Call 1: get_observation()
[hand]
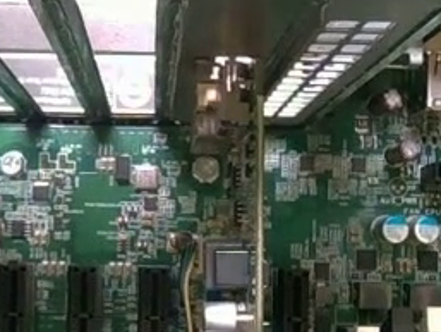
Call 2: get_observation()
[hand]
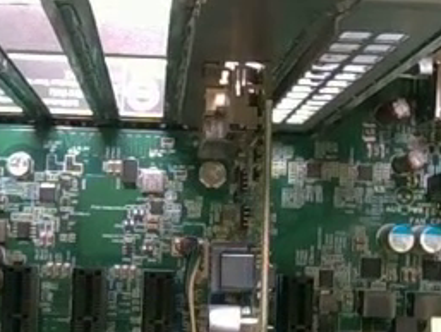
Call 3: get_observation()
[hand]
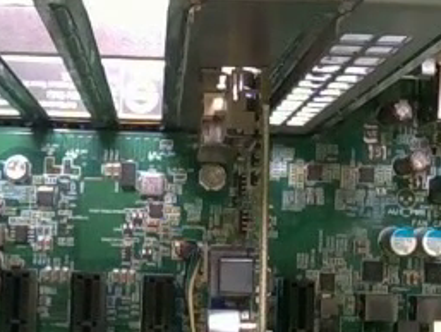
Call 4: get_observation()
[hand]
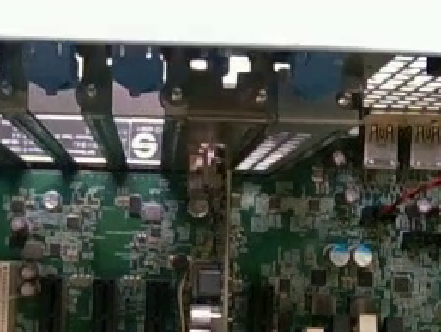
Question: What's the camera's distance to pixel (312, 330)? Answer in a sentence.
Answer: It's roughly 25.1 centimetres from the lens.

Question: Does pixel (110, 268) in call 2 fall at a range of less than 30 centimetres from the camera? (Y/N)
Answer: Y.

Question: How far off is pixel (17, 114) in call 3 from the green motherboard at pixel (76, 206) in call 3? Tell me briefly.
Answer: Roughly 3.2 centimetres.

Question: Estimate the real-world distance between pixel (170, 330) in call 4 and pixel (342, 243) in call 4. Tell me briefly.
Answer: ~7.7 centimetres

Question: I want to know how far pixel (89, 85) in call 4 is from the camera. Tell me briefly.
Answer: About 16.3 centimetres from the camera.

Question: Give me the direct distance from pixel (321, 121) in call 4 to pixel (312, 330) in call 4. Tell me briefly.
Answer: roughly 11.0 centimetres

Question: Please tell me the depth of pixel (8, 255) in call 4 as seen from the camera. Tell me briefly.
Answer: Estimated at 26.2 centimetres.

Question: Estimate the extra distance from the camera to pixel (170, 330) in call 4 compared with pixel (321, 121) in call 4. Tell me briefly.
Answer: Close to 9.4 centimetres.

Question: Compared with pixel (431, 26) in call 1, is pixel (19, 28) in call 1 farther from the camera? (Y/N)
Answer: Y.

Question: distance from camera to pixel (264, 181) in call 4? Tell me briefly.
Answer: 27.6 centimetres.

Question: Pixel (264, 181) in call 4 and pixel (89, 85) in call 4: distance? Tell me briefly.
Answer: approx 12.6 centimetres

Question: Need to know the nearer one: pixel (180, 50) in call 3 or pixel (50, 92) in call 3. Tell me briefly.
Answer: Should be pixel (180, 50) in call 3.

